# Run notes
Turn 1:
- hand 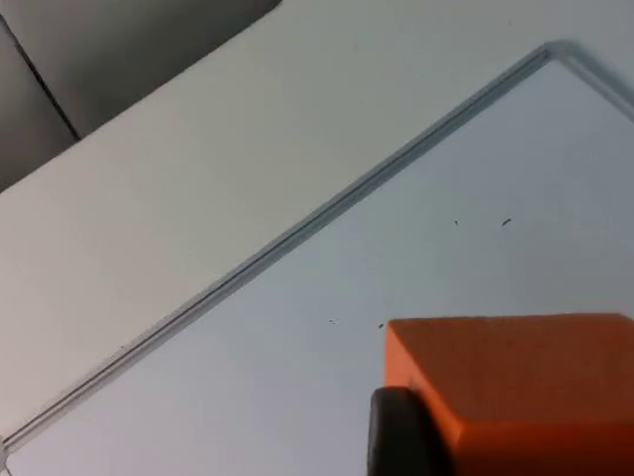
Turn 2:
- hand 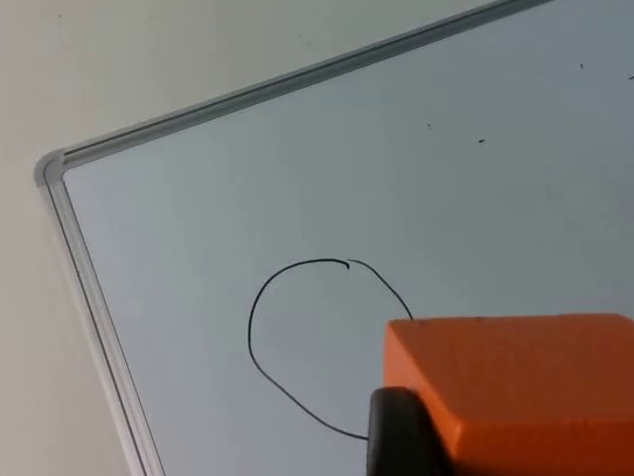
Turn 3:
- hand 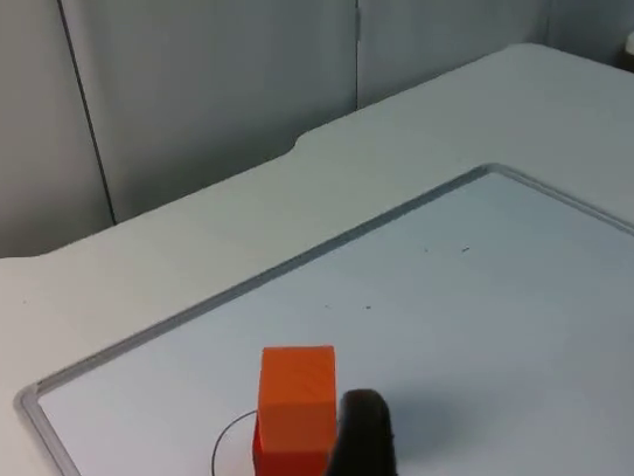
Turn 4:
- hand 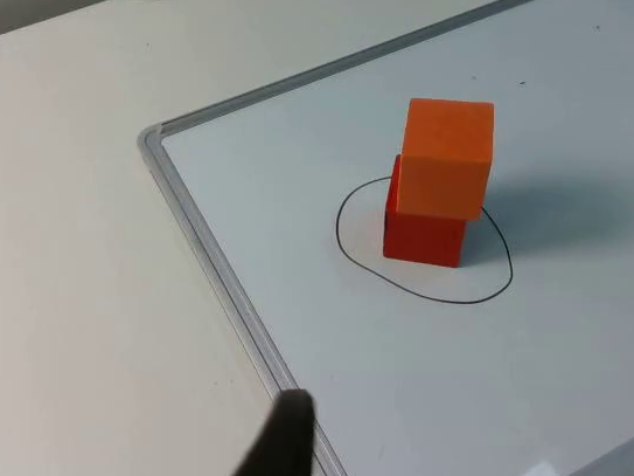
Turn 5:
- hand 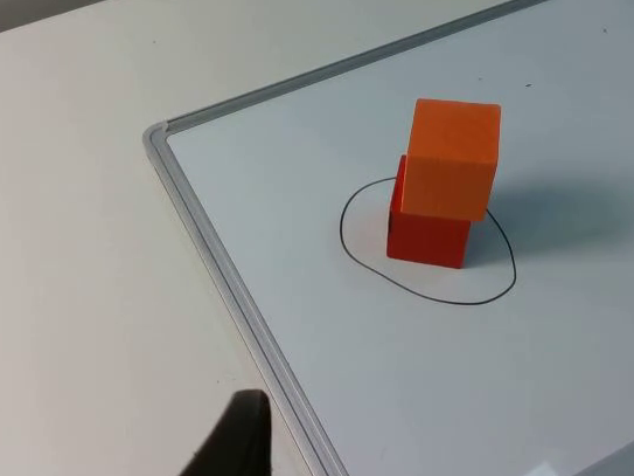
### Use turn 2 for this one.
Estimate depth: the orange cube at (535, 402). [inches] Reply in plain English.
4.0 inches from the camera.

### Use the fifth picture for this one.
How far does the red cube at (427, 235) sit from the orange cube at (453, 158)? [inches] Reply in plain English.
Somewhere around 2.7 inches.

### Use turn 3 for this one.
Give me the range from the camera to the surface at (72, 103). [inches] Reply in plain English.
About 31.1 inches.

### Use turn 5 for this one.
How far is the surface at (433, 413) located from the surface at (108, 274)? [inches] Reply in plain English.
roughly 9.3 inches

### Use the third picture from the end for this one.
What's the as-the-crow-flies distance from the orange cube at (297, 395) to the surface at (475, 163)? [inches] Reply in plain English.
~20.7 inches

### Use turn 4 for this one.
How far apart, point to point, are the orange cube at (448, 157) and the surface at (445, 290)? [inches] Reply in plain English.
It comes to 3.9 inches.

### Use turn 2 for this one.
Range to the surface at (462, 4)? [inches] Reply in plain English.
About 23.2 inches.

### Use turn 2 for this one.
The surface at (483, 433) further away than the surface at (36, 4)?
Nope

